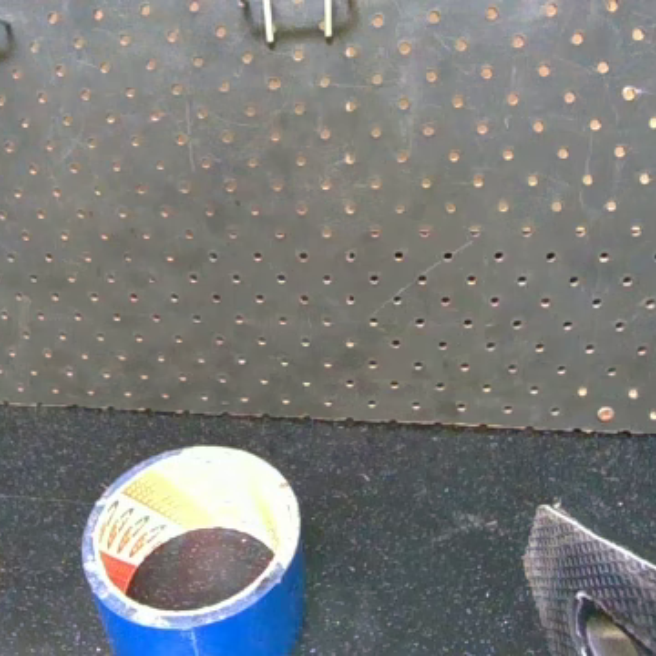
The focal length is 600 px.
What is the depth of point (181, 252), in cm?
34.6
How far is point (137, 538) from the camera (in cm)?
25.9
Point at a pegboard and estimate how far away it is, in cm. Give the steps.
Pixel: (471, 215)
Edges: (266, 44), (266, 412)
Span in the image = 412 - 44 = 368 px
Actual span ≈ 20.8 cm
Depth = focal length · actual span / span in the image = 600 · 20.8 / 368 = 33.9 cm
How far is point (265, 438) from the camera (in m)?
0.36
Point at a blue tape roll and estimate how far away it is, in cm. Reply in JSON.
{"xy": [248, 627], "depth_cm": 20.3}
